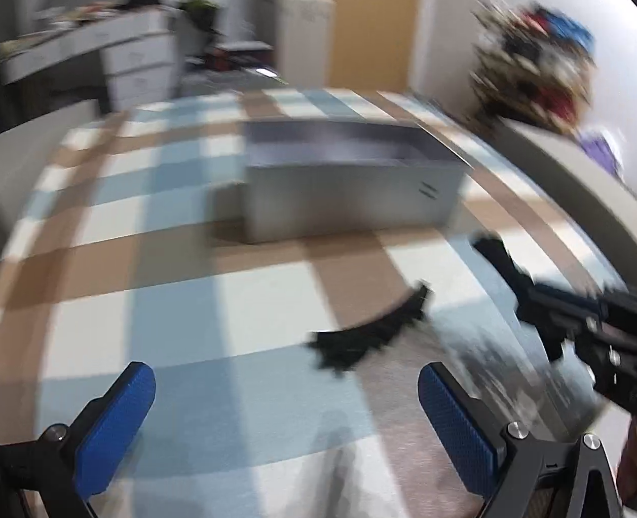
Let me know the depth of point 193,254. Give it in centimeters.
21.5 centimeters or so.

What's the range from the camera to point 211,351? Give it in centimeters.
It's roughly 16.2 centimeters from the lens.

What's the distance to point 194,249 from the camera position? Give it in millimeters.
The camera is 219 millimeters from point 194,249.

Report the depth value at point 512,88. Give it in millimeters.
Its depth is about 1203 millimeters.

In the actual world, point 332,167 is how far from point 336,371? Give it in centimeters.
12.6 centimeters

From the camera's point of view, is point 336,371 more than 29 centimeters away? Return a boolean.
false

